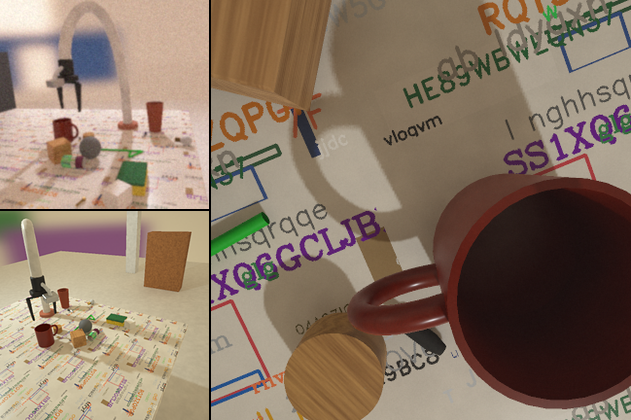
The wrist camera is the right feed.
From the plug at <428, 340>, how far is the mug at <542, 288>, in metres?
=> 0.061 metres
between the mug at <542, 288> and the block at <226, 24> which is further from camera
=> The mug
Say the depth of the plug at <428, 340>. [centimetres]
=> 21.0 centimetres
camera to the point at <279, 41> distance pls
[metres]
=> 0.151 metres
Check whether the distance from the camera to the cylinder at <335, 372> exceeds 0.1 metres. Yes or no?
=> Yes
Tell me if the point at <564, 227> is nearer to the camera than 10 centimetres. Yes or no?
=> No
